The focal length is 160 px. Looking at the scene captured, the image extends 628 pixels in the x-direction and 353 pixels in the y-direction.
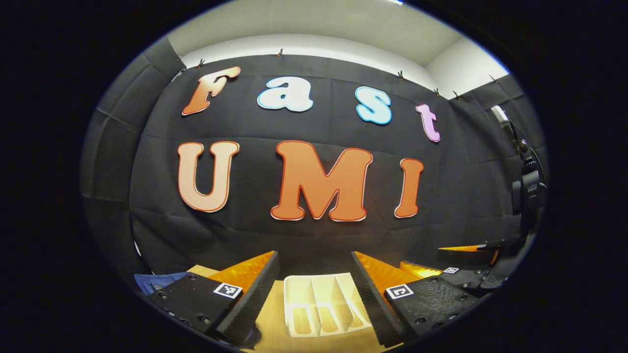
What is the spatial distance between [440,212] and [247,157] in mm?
1007

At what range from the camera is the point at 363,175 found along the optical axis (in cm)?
56.1

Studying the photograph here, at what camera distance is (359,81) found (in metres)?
0.555

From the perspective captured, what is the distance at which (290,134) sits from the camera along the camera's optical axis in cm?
52.3

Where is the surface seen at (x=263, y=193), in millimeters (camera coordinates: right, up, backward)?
(-171, -53, -528)

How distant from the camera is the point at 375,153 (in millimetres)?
561

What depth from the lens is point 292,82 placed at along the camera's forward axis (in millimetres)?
508

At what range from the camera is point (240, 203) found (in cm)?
51.9

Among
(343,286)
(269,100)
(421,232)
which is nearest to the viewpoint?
(343,286)

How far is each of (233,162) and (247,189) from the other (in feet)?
0.393

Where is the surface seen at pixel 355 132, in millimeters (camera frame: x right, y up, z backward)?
(165, 209, -555)

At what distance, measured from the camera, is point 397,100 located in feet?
1.916

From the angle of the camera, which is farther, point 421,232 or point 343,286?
point 421,232

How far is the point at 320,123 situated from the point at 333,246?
0.556 meters

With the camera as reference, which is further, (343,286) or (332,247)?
(332,247)

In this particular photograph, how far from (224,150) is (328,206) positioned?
0.443 meters

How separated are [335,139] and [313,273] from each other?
663mm

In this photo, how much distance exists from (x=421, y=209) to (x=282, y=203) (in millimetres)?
650

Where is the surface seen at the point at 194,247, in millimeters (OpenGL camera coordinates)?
(-570, -370, -534)

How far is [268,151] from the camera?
51.6 cm

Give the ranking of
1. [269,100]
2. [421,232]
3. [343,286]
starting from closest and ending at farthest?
[343,286]
[269,100]
[421,232]

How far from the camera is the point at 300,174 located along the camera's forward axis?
1.744ft

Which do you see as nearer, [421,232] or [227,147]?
[227,147]
